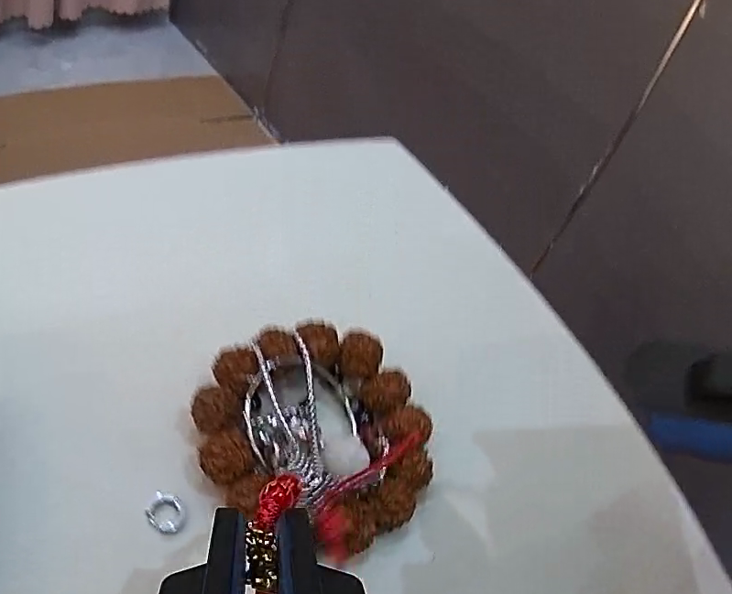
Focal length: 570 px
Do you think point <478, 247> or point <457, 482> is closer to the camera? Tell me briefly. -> Point <457, 482> is nearer the lens.
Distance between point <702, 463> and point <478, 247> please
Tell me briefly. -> Close to 46.1 cm.
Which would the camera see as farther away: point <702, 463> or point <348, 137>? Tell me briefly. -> Probably point <348, 137>.
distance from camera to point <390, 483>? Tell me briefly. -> It's 18.7 cm away.
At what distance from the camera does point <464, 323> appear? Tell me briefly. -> Roughly 27.8 cm.
